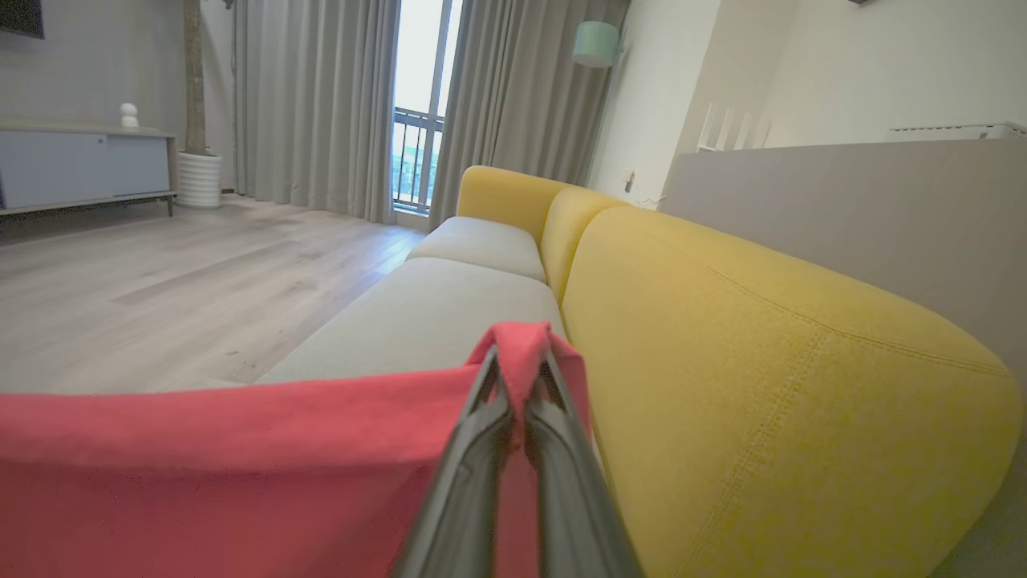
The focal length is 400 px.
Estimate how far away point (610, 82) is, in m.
3.041
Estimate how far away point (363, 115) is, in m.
3.144
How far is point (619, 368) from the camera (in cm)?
68.7
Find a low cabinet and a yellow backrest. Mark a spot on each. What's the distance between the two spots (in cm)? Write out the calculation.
Low cabinet: at (81, 169), depth ≈ 177.0 cm
Yellow backrest: at (763, 361), depth ≈ 37.8 cm
Offset across the image ≈ 242.2 cm
Depth offset = 177.0 - 37.8 = 139.2 cm
Total distance = √(offset across the image² + depth offset²) = √(242.2² + 139.2²) = 279.4 cm
